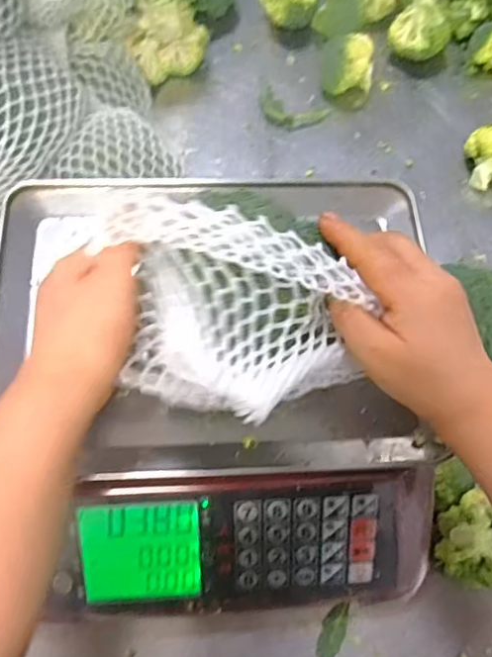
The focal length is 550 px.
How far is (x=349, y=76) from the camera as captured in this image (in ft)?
2.215

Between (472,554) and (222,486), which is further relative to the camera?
(472,554)

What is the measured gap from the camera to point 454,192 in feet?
2.143

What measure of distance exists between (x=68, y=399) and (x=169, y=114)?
491 millimetres

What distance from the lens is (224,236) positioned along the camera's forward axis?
1.008 ft

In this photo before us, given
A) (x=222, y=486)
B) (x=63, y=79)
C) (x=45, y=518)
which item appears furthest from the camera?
(x=63, y=79)

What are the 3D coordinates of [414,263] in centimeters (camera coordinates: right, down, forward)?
(10.0, -3.7, 33.6)

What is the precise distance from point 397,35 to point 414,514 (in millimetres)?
586

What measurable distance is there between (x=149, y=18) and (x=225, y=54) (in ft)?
0.416

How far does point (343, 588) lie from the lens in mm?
426

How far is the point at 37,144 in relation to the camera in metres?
0.506

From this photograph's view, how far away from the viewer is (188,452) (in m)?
0.375

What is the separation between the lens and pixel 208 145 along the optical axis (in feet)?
2.161

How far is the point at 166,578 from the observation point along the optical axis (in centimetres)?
41.0

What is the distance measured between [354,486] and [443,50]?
595mm

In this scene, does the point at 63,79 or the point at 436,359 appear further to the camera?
the point at 63,79

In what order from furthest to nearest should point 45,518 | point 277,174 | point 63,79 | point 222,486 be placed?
point 277,174
point 63,79
point 222,486
point 45,518

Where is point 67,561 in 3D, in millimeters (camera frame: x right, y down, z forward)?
(-133, 174, 398)

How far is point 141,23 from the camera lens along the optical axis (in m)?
0.630

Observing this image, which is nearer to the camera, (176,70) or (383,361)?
(383,361)

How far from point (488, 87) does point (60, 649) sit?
0.777 m

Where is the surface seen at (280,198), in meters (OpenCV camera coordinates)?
(0.029, -0.106, 0.471)

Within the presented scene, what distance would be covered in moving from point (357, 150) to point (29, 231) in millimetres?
402
